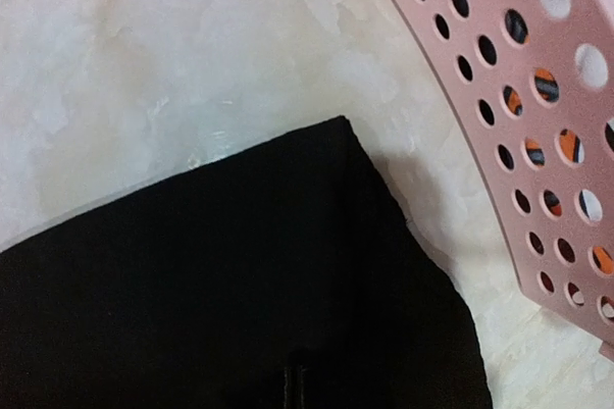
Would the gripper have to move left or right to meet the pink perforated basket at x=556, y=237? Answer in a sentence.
Aligning the TCP with the pink perforated basket at x=556, y=237 requires a shift to the right.

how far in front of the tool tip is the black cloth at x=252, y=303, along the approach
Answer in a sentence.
In the gripper's forward direction, the gap from the tips to the black cloth at x=252, y=303 measures 27mm.

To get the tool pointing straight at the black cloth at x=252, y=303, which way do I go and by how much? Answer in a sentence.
Pointing the fingers straight at the black cloth at x=252, y=303 calls for a shift of 14mm to the left and 9mm up.

